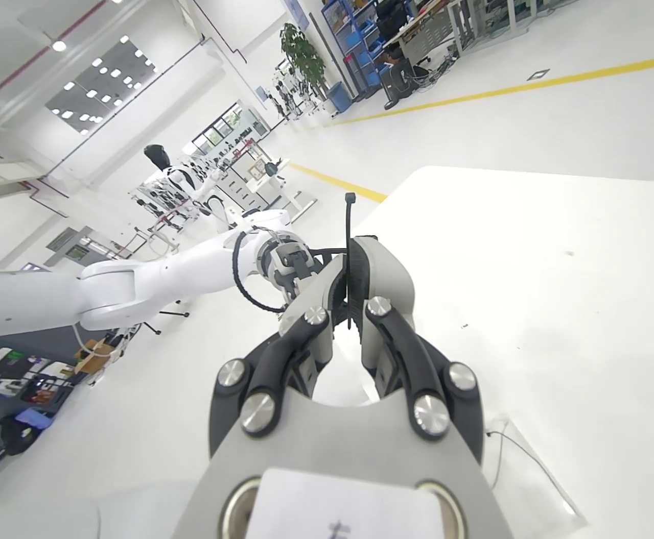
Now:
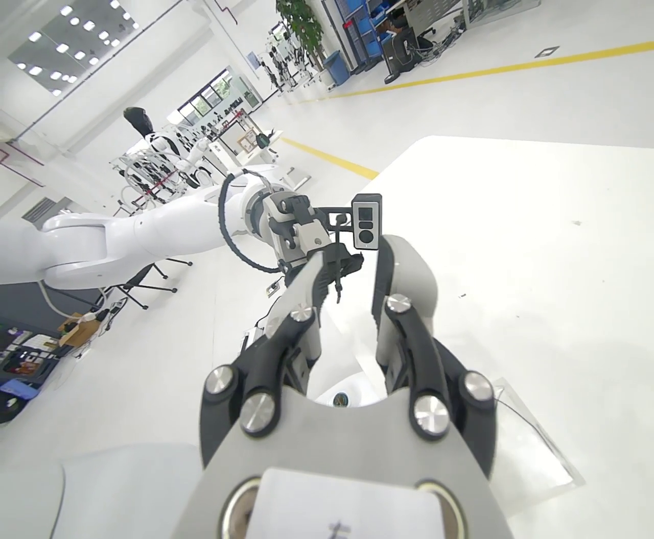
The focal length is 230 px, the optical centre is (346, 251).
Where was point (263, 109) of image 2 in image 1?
[271, 137]
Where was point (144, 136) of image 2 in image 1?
[162, 169]
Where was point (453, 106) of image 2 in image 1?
[451, 129]
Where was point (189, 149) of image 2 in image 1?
[202, 178]
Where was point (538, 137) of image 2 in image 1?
[536, 155]
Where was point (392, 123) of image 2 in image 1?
[393, 146]
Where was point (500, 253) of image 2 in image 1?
[499, 283]
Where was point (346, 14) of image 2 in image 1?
[345, 50]
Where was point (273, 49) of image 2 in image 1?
[279, 83]
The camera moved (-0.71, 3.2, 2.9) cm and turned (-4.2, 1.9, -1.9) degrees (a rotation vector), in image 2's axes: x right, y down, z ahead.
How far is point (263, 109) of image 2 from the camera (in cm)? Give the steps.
Same point in image 1: (271, 137)
Lens distortion: small
With the camera's turn undone = (271, 137) rotated by (4.2, -1.9, 1.9) degrees = (263, 111)
Shift in y = 111 - 109 = 2 px, too small to triangulate
Depth by eye ≈ 575.4 cm
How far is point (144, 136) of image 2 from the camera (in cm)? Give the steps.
Same point in image 1: (162, 169)
Lens distortion: small
With the camera's turn undone = (162, 169) rotated by (4.2, -1.9, 1.9) degrees = (146, 140)
Shift in y = 140 - 136 = 4 px, too small to triangulate
Depth by eye ≈ 230.1 cm
